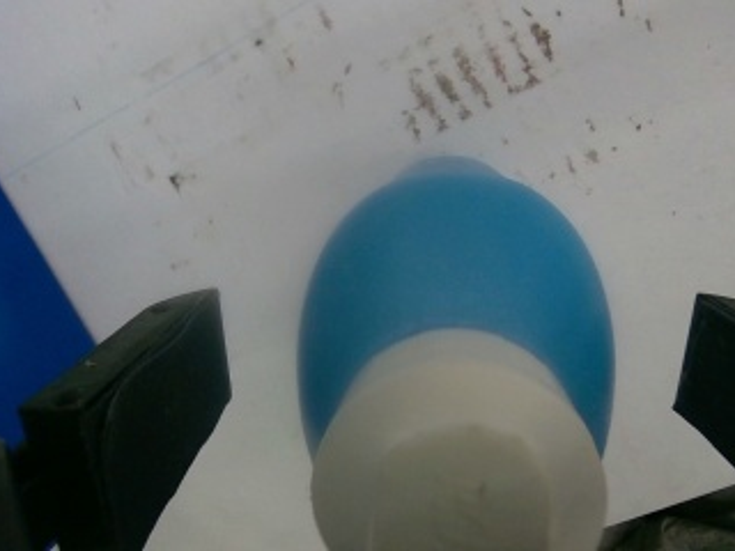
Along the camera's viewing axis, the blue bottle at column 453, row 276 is 7.1cm out.
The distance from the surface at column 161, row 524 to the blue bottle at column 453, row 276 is 29.8cm.
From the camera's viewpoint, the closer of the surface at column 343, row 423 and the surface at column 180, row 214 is the surface at column 343, row 423.
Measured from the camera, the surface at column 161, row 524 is 29.6cm away.
